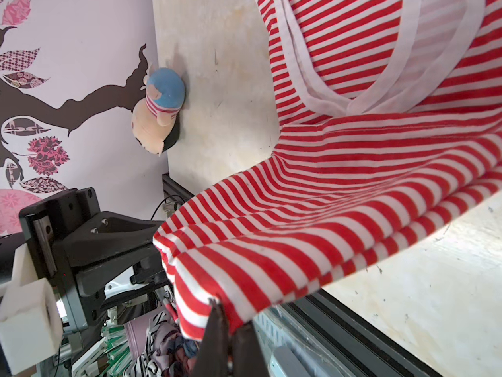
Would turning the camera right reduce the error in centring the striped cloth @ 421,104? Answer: yes
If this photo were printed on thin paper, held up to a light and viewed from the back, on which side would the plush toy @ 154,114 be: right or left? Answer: right
